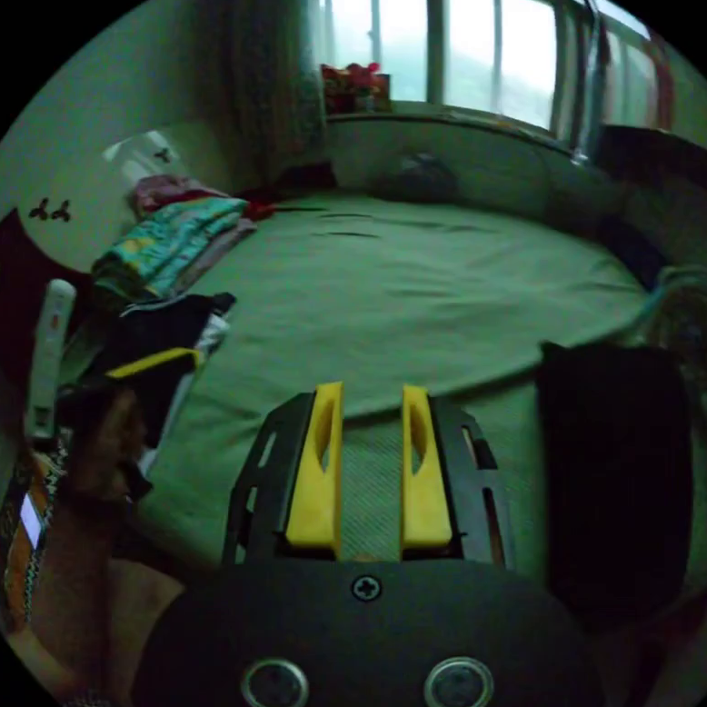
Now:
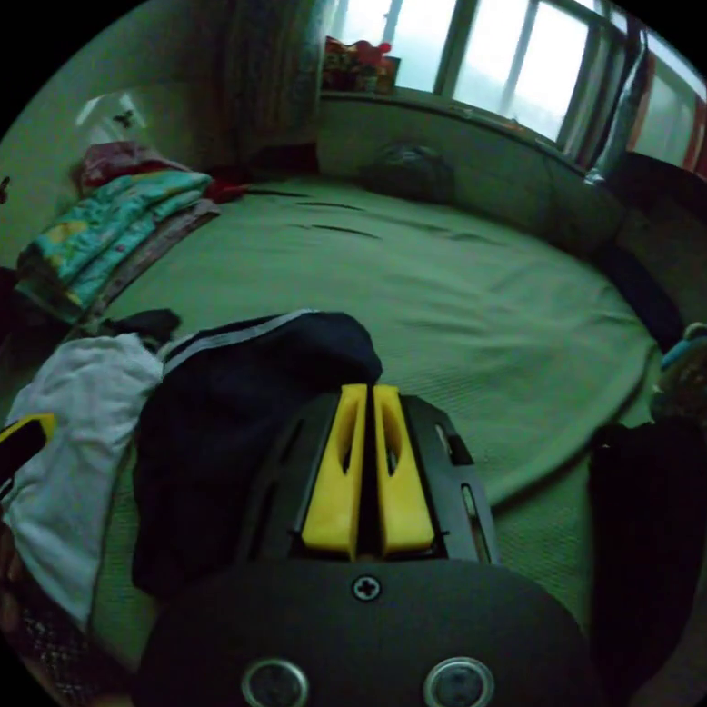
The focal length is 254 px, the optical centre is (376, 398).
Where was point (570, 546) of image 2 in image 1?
[516, 445]
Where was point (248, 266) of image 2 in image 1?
[280, 266]
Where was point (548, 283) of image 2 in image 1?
[534, 259]
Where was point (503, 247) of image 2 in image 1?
[496, 234]
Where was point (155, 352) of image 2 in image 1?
[218, 317]
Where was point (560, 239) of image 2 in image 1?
[562, 222]
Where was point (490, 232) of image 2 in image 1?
[486, 222]
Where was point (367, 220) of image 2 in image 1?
[374, 224]
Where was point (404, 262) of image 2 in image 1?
[397, 252]
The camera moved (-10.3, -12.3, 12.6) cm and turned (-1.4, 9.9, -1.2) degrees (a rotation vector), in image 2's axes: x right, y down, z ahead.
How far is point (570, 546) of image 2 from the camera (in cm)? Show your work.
In image 1: (516, 445)
Lens distortion: too large to triangulate
Depth ≈ 22.8 cm
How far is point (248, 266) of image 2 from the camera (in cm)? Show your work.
In image 1: (280, 266)
Lens distortion: too large to triangulate
Depth ≈ 42.6 cm
